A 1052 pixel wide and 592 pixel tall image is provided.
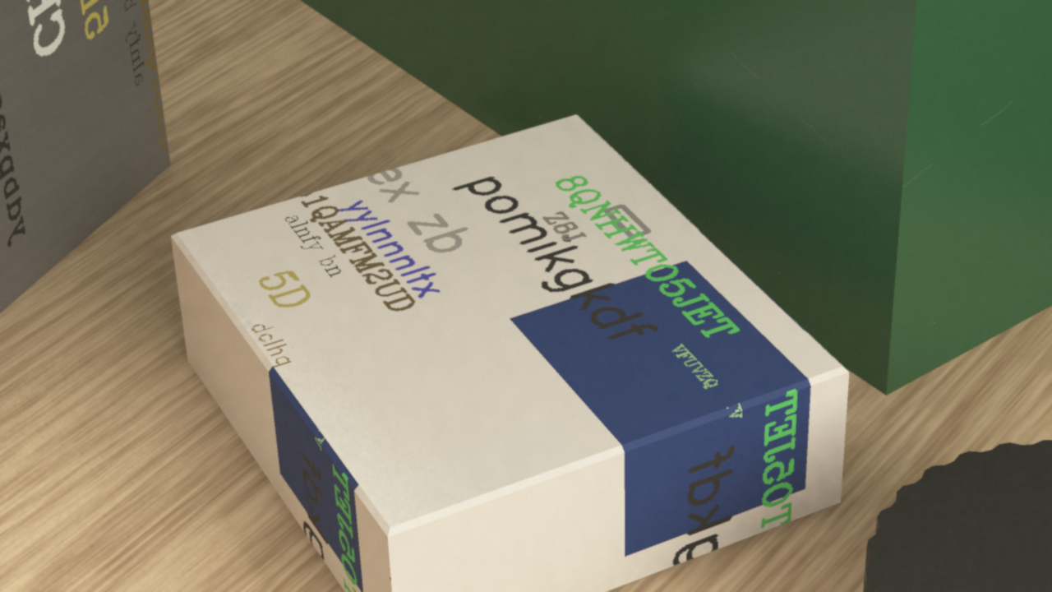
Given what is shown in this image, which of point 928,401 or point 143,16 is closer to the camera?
point 928,401

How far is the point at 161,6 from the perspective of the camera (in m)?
0.509

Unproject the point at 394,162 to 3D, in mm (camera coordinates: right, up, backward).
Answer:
(-25, 26, -455)

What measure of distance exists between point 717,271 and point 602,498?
0.163ft

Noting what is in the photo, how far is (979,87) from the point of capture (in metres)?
0.369

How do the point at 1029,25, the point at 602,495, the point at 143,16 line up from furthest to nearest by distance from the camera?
the point at 143,16 > the point at 1029,25 > the point at 602,495

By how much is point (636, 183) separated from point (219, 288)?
72 millimetres

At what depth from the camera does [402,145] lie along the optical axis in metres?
0.460

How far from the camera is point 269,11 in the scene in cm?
50.5

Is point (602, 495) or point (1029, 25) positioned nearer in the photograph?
point (602, 495)

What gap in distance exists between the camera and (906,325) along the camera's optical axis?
0.387 metres

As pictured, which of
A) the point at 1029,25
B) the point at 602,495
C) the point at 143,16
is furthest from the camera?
the point at 143,16

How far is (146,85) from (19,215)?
40 mm

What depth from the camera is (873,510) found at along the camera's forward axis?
0.369 metres

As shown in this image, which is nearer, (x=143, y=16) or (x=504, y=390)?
(x=504, y=390)

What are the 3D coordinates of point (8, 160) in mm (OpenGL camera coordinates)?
(-89, 23, -408)

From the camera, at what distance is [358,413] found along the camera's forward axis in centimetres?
34.9

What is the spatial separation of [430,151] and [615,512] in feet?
0.427

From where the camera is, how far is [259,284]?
0.376 m

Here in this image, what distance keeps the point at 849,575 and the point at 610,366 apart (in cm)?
4.8

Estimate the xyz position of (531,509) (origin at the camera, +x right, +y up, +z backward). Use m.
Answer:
(0.001, -0.030, -0.338)

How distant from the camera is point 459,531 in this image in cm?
33.4

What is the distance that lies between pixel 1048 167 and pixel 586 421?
0.098 metres
